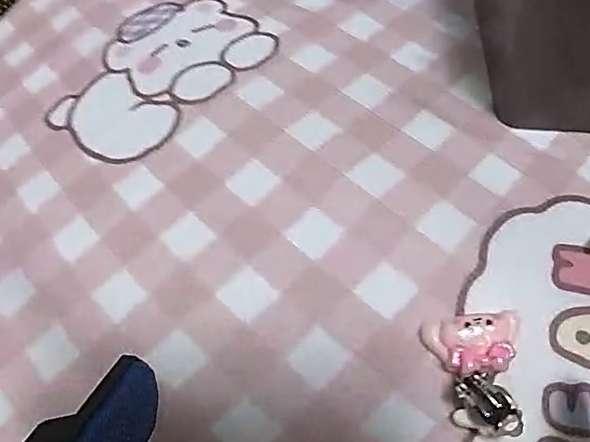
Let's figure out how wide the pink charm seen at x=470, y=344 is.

0.8 inches.

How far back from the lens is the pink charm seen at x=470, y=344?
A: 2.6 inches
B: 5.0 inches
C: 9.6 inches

B: 5.0 inches

